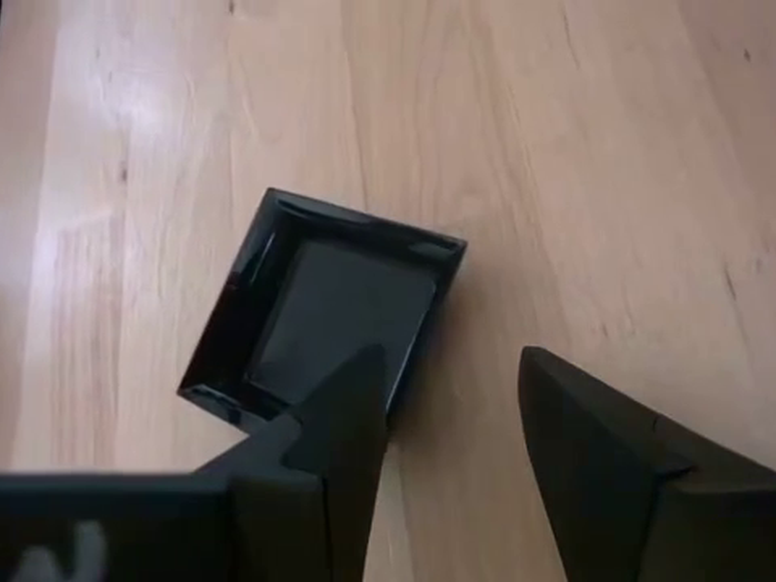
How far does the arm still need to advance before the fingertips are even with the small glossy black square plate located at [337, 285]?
40mm from the fingertips.
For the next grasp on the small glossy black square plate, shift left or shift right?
Left for the small glossy black square plate.
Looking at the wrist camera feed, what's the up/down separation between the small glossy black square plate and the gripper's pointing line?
7mm up in the tool frame.
